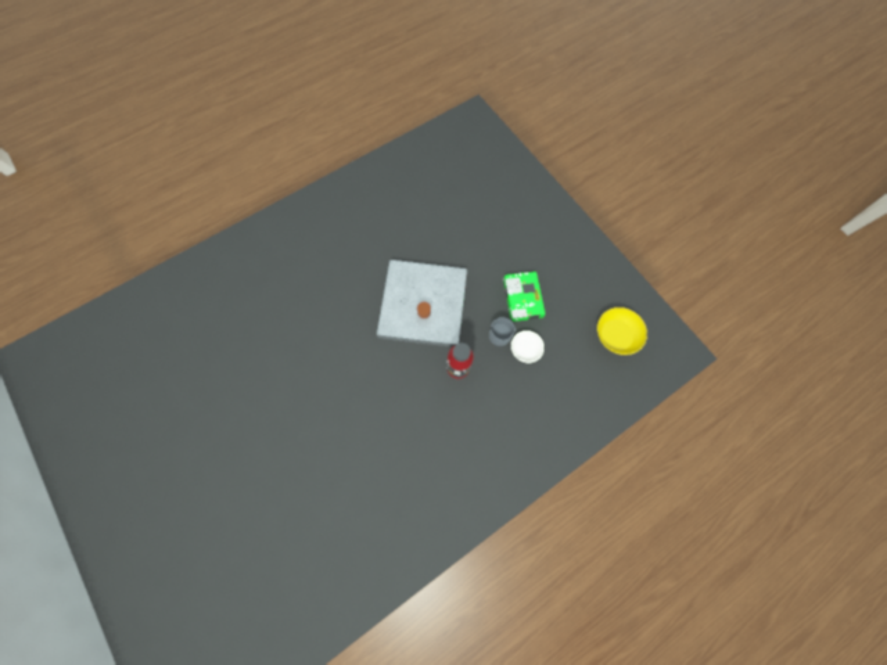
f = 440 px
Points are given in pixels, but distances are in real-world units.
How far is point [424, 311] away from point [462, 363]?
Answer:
about 0.146 meters
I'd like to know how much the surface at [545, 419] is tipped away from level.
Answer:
about 0 deg
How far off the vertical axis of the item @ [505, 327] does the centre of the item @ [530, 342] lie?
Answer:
about 0.059 meters
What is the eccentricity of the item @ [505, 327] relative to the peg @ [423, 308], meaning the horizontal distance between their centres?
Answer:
about 0.159 meters
